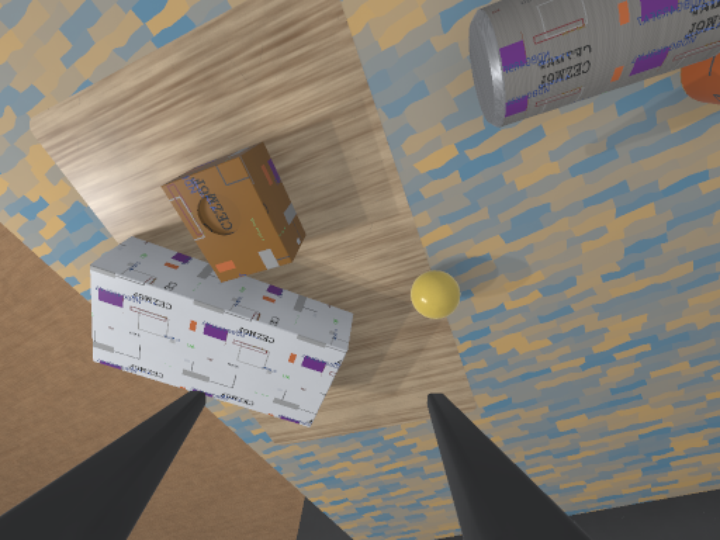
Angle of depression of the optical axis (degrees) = 59
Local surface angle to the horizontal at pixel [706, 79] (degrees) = 90
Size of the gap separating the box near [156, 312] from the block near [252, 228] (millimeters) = 23
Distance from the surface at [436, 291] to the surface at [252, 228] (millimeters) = 154
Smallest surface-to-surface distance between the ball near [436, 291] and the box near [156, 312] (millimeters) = 64
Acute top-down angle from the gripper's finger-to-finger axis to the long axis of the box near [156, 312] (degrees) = 20
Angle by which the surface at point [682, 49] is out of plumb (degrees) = 53
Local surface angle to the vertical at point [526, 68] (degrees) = 88
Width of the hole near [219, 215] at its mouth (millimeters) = 32
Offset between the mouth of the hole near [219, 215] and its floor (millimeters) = 4
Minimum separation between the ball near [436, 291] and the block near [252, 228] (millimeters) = 103
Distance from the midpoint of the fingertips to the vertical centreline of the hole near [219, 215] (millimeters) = 99
